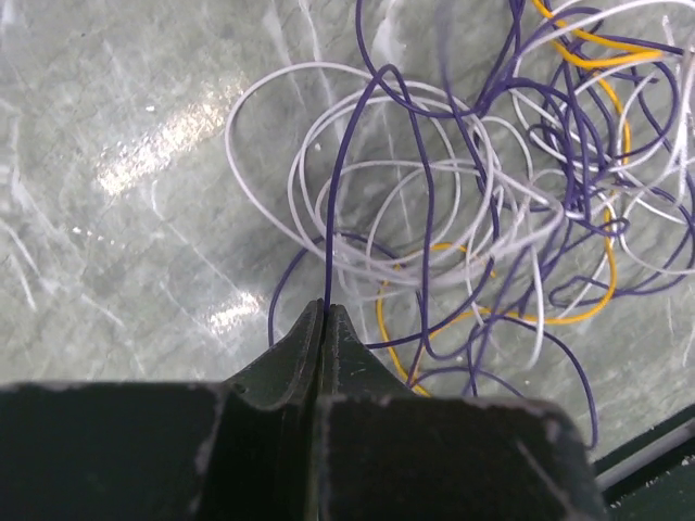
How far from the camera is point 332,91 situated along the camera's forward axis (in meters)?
0.17

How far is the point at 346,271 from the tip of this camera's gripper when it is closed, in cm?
4.5

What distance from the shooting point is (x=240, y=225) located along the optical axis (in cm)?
17.8

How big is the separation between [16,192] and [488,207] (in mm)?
193

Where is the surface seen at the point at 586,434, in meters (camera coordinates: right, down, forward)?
(0.142, 0.101, 0.248)

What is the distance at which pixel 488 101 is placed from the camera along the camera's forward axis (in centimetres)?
17.6

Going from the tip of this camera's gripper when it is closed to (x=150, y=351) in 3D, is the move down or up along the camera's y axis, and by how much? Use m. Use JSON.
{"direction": "down", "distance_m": 0.022}

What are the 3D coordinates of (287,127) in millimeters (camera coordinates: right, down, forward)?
(-23, -54, 169)

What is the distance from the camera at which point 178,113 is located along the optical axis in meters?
0.16

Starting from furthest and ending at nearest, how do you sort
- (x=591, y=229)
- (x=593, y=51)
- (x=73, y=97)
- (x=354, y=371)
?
1. (x=591, y=229)
2. (x=593, y=51)
3. (x=73, y=97)
4. (x=354, y=371)

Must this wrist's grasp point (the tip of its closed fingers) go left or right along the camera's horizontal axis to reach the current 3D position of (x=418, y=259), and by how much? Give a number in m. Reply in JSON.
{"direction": "right", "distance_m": 0.039}

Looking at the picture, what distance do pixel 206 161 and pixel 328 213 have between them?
0.05 metres

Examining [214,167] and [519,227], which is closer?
[214,167]

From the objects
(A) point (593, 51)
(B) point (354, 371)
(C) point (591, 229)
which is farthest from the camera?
(C) point (591, 229)

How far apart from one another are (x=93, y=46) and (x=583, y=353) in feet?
0.87

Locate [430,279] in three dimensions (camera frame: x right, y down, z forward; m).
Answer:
(0.040, 0.008, 0.199)

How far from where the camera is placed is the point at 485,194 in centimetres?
18.6

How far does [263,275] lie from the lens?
0.610 feet

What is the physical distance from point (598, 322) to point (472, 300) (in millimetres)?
76

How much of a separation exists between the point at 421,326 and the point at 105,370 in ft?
0.48

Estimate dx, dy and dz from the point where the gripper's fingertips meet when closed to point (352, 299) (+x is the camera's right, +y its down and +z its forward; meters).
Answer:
(0.009, -0.001, 0.047)

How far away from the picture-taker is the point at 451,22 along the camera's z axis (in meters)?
0.17

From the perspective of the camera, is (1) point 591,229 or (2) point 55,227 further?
(1) point 591,229

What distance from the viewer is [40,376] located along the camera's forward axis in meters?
0.18

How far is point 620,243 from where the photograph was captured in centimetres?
21.1

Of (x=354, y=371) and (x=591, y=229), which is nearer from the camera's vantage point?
(x=354, y=371)
